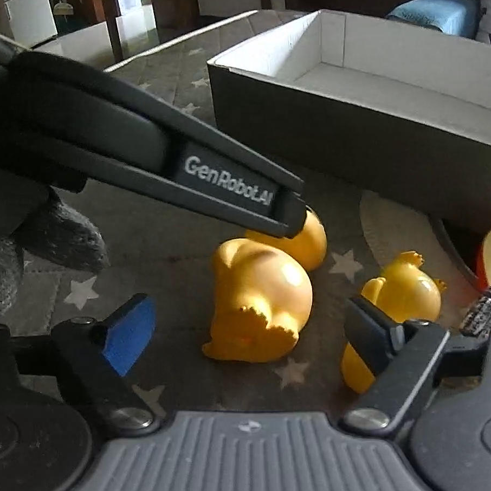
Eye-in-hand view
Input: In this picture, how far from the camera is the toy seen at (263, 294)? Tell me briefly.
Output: It's about 17.3 centimeters away.
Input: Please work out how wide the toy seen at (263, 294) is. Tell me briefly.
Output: I'd say 4.5 centimeters.
